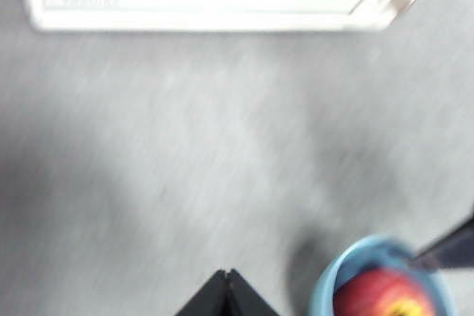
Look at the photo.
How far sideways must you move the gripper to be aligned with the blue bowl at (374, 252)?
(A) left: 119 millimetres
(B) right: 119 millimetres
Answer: (B) right: 119 millimetres
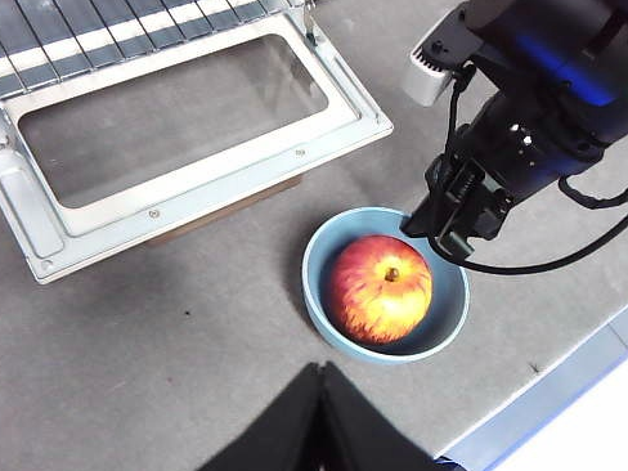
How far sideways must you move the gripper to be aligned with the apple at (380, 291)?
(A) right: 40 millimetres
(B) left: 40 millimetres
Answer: (A) right: 40 millimetres
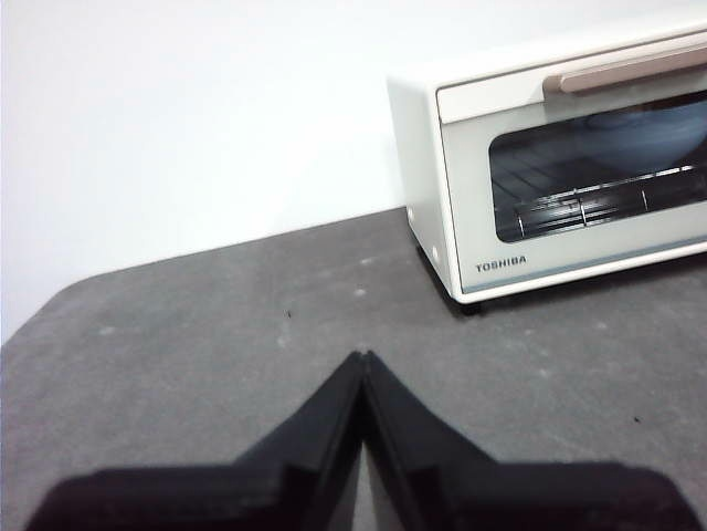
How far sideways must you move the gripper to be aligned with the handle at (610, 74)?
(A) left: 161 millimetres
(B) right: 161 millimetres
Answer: (B) right: 161 millimetres
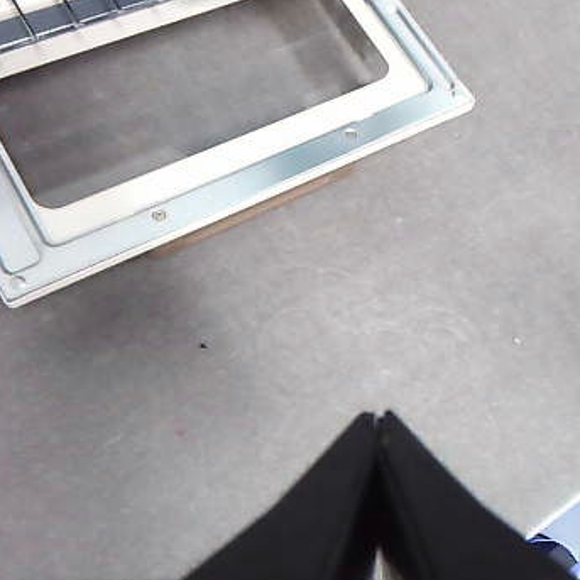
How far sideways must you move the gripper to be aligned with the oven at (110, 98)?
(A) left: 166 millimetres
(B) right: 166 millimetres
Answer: (A) left: 166 millimetres
